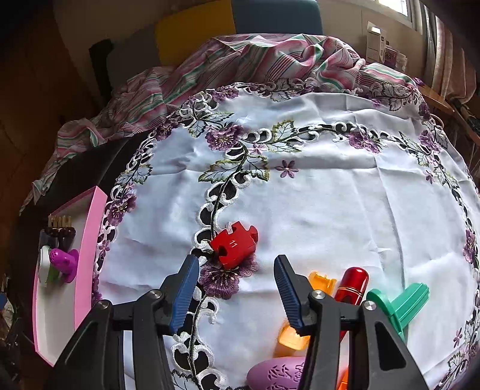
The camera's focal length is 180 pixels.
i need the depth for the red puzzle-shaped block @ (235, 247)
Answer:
Somewhere near 168 mm.
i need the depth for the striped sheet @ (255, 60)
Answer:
Somewhere near 342 mm.
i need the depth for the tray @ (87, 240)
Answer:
Somewhere near 188 mm.
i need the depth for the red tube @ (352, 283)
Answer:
Somewhere near 122 mm.
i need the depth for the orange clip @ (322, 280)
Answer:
Somewhere near 140 mm.
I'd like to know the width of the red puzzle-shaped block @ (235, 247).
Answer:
About 45 mm, judging by the image.
